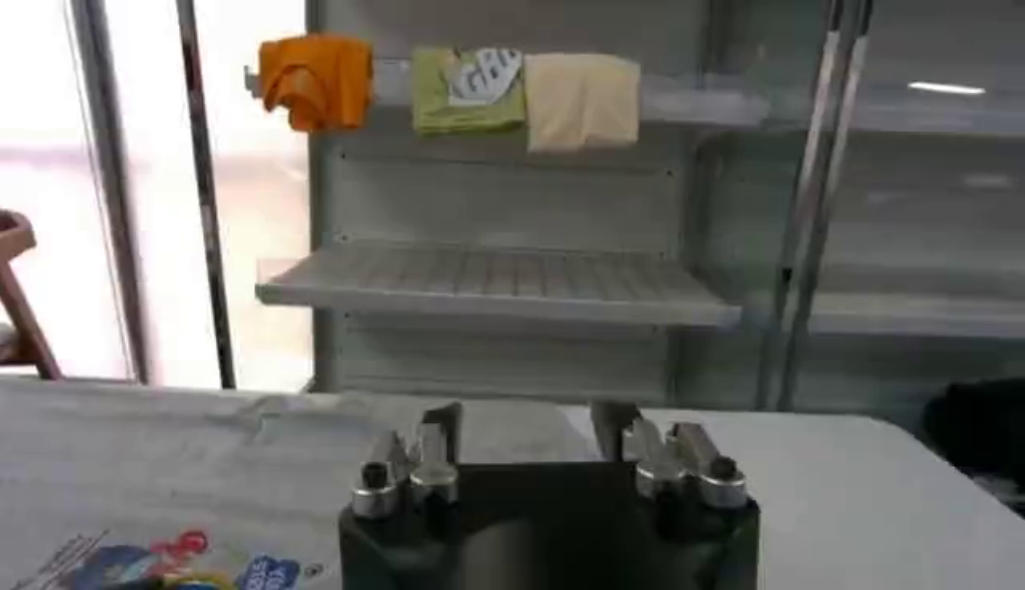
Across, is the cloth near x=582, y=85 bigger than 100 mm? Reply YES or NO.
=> YES
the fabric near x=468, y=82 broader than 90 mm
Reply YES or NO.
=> YES
